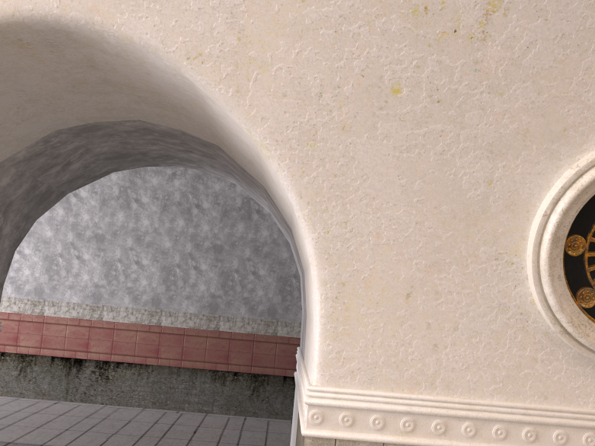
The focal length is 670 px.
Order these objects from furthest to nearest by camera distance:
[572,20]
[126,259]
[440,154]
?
[126,259], [440,154], [572,20]

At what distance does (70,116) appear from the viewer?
4.71 metres

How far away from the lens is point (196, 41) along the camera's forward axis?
3.15 meters

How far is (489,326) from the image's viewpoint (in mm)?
3511

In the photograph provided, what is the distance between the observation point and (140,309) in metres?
11.6

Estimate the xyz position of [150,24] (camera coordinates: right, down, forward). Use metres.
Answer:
(-0.67, -0.90, 3.13)

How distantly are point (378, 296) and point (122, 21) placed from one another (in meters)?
1.82

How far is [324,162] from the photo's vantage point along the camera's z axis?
3369mm

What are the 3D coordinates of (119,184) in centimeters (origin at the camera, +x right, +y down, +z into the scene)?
(-287, -62, 1096)

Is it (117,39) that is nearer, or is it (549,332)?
(117,39)

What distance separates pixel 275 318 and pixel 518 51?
8.94 meters

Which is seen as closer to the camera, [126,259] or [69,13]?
[69,13]

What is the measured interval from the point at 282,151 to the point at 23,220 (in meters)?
3.55

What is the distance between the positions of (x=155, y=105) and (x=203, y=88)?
1168 millimetres

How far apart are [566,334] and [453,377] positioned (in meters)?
0.62

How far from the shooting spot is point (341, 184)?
3399 millimetres

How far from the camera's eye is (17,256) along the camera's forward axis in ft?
37.9

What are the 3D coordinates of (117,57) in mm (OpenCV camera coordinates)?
(-925, -849, 3517)

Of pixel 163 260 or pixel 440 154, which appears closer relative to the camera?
pixel 440 154

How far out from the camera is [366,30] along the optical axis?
310 cm

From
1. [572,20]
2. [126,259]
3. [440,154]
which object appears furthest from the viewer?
[126,259]

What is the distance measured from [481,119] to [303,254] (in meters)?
1.46

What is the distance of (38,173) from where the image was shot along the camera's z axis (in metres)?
5.52
